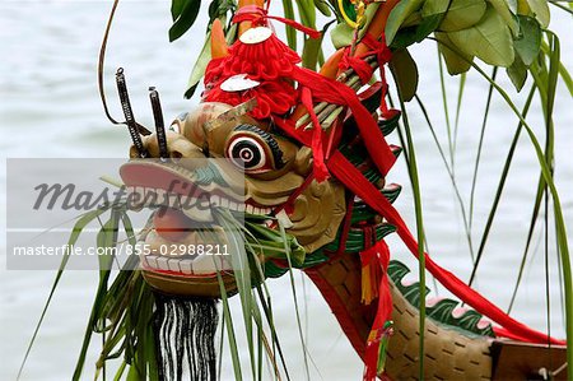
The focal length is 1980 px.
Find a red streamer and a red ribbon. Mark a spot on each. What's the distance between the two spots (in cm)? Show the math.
Red streamer: at (264, 17), depth ≈ 395.8 cm
Red ribbon: at (432, 266), depth ≈ 413.7 cm
Difference in the image plane ≈ 61.5 cm
Depth difference = 413.7 − 395.8 = 17.9 cm
Distance = √(difference in the image plane² + depth difference²) = √(61.5² + 17.9²) = 64.1 cm
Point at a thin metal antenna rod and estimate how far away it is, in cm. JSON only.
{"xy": [129, 114], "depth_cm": 364.0}
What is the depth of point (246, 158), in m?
3.73
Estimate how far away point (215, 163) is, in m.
3.72
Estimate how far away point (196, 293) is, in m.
3.74
